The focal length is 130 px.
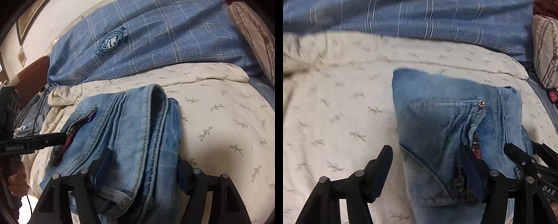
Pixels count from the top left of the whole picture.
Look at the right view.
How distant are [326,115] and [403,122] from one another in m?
0.14

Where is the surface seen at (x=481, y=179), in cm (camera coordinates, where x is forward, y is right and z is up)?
(6.8, 3.8, -4.2)

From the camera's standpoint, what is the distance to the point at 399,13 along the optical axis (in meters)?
0.27

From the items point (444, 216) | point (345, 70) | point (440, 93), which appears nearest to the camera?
point (444, 216)

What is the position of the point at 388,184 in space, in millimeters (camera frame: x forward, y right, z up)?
(143, -41, -89)

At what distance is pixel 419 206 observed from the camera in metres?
0.10

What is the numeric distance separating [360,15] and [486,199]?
40.5cm

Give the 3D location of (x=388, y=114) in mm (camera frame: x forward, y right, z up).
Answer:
(194, -49, -3)

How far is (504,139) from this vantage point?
0.485 ft

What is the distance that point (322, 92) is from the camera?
199 millimetres

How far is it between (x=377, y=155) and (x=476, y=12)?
17.88 inches

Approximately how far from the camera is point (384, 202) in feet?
0.42

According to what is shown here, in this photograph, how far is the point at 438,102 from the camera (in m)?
0.14

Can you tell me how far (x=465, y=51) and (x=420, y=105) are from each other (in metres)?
0.28

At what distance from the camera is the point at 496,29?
323 mm

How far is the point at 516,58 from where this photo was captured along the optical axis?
413 mm

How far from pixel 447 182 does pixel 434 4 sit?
0.40 metres

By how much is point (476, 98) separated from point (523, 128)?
11.0 cm

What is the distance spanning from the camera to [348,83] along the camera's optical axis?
22.0 centimetres

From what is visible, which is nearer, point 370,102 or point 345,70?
point 370,102

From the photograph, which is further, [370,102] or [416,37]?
[416,37]

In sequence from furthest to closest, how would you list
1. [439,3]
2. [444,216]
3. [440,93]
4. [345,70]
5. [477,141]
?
[439,3], [345,70], [440,93], [477,141], [444,216]
